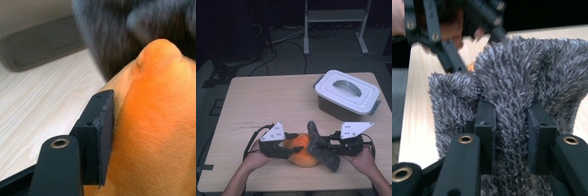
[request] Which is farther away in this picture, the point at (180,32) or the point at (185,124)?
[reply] The point at (180,32)
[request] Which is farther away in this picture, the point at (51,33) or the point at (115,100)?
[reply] The point at (51,33)
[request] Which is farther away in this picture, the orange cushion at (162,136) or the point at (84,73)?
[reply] The point at (84,73)
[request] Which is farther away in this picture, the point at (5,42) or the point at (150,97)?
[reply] The point at (5,42)
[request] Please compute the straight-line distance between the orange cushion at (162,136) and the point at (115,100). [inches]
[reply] About 1 in
